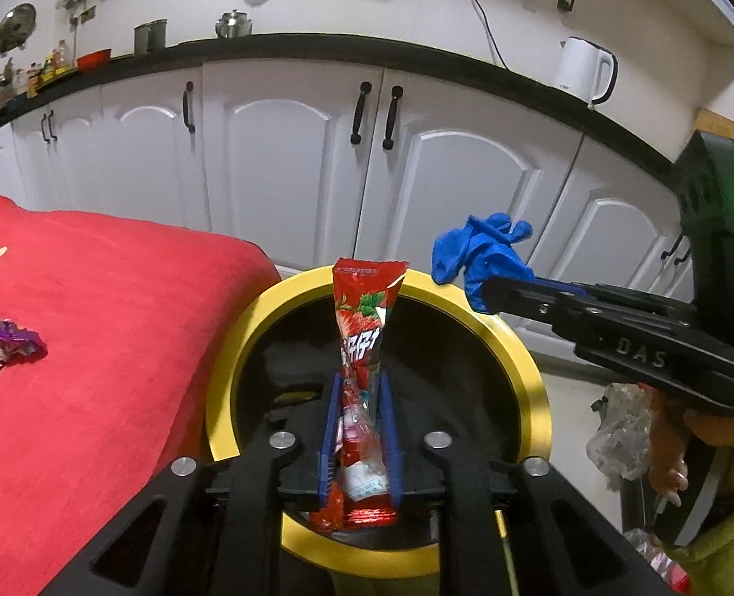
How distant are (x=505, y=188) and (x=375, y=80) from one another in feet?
1.06

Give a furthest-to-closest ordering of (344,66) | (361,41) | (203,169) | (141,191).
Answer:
(141,191), (203,169), (344,66), (361,41)

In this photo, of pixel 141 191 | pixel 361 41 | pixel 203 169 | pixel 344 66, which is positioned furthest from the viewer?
pixel 141 191

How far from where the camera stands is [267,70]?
19.08 inches

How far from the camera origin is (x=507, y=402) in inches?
10.24

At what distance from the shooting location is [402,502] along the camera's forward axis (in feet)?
0.20

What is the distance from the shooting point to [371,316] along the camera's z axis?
10.9 cm

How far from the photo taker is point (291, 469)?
0.225ft

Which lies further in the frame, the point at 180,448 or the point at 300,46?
the point at 300,46

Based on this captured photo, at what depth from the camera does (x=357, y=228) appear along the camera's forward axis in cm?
69.9

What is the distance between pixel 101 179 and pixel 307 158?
0.74m

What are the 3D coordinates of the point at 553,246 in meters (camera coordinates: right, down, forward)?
(0.413, -0.116, 0.615)

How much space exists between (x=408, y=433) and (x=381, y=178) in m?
0.59

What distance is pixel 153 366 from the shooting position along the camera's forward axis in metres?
0.14

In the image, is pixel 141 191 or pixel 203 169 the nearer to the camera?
pixel 203 169

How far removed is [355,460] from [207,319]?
0.14 metres

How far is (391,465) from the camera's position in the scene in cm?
7.2

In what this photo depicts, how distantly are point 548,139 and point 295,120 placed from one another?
491mm

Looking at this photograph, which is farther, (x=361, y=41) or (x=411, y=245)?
(x=411, y=245)

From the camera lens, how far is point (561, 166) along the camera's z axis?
501mm

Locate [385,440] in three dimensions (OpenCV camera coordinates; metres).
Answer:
(0.005, 0.039, 0.081)

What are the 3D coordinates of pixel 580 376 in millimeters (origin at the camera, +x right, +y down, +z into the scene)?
(744, 268, 906)

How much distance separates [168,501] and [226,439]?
140 millimetres
